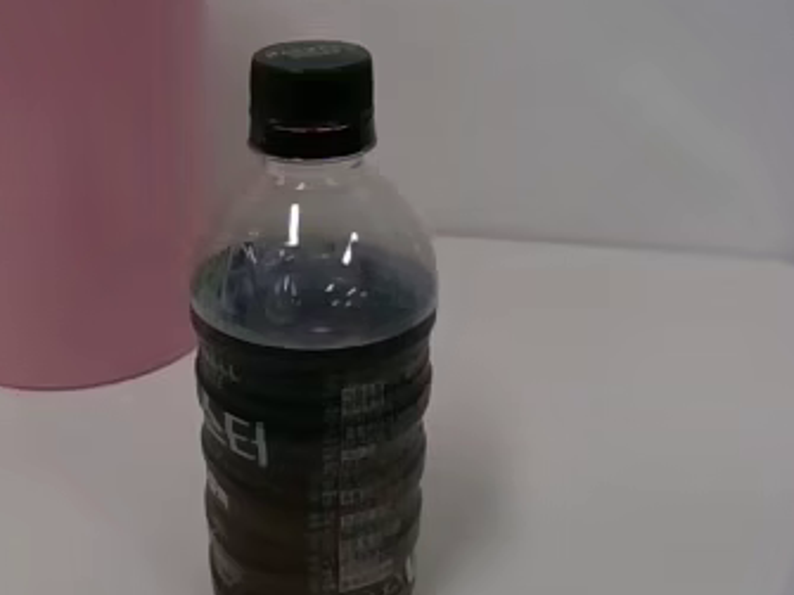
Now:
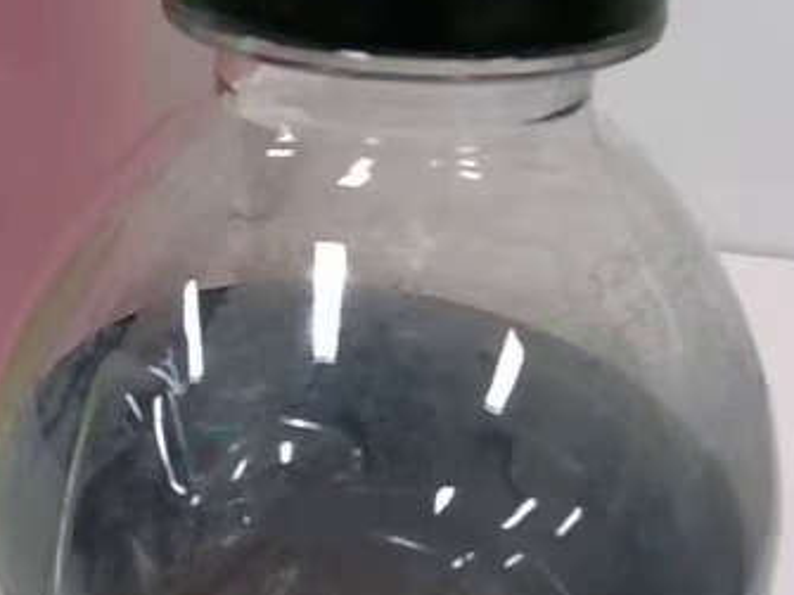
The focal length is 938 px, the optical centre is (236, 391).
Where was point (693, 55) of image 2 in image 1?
[573, 115]
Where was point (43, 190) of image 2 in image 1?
[159, 214]
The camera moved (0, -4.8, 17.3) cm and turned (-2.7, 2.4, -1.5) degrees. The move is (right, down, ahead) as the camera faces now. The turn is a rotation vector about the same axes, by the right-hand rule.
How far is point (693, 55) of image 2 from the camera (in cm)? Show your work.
Match in image 1: (573, 115)
Lens distortion: small
With the camera's turn undone = (573, 115) rotated by (2.7, -2.4, 1.5) degrees = (542, 79)
Parallax in x = 542 − 693 = -151 px
Pixels from centre = 542 − 236 = 306 px
Depth = (focal length × move right − pixels from centre × move ahead) / parallax = (938 × 0 − 306 × 17.3) / (-151) = (0 − 5293.8) / (-151) = -5293.8 / (-151) = 35.1 cm
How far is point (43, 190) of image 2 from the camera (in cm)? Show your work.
Match in image 1: (159, 214)
Lens distortion: small
With the camera's turn undone = (159, 214) rotated by (2.7, -2.4, 1.5) degrees = (124, 164)
Parallax in x = 124 − 43 = 81 px
Pixels from centre = 124 − 236 = -112 px
Depth = (focal length × move right − pixels from centre × move ahead) / parallax = (938 × 0 − (-112) × 17.3) / 81 = (0 − (-1937.6)) / 81 = 1937.6 / 81 = 23.9 cm
